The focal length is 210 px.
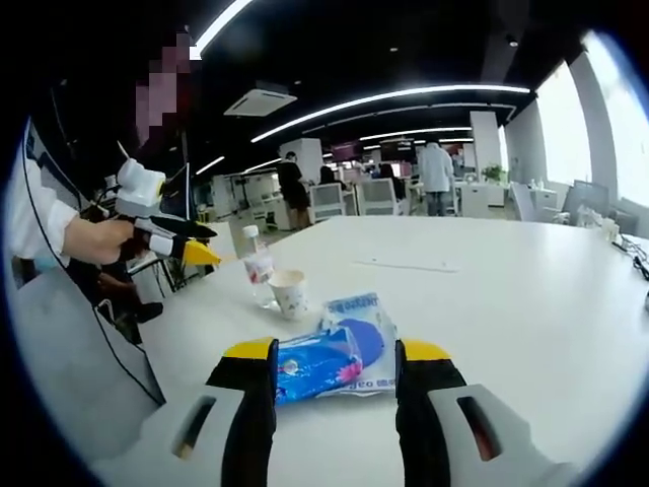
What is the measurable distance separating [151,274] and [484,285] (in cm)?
181.4

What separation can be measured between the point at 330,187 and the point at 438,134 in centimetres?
397.4

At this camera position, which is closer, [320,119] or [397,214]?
[397,214]

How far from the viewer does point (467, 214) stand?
2.524 meters

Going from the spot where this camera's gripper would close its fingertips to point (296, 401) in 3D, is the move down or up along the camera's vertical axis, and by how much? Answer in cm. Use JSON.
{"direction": "down", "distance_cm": 11.6}

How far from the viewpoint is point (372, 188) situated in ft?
8.569

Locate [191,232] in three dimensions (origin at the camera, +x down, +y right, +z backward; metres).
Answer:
(-0.027, -0.238, -0.305)

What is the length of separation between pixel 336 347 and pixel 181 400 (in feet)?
0.843

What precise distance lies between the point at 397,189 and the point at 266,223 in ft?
10.607

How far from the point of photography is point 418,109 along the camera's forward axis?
13.105ft

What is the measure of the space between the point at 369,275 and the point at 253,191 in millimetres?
5179

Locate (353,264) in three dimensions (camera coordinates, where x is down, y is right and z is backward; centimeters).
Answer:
(4.3, 5.8, -60.7)

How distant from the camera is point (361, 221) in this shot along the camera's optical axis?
111.0 cm

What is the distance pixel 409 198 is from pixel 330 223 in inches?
91.08

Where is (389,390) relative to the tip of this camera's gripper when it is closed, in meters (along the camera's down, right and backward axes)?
(0.106, 0.054, -0.074)

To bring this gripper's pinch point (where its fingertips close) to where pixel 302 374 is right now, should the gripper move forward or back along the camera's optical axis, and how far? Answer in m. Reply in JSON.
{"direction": "forward", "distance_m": 0.093}

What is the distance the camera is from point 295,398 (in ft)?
0.643

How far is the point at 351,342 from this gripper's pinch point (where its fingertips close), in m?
0.150

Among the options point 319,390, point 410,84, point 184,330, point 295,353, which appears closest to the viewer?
point 319,390

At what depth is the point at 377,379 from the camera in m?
0.223

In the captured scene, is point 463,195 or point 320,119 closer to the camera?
point 463,195

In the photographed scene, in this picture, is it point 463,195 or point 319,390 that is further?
point 463,195

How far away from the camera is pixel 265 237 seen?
4297 mm

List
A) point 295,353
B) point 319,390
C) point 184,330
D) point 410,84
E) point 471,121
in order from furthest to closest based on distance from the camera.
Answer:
point 471,121
point 410,84
point 184,330
point 295,353
point 319,390

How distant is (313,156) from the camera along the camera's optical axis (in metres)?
5.387

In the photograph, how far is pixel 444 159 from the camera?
2.250 m

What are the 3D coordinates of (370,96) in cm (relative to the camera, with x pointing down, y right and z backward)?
(-289.9, 72.1, -330.6)
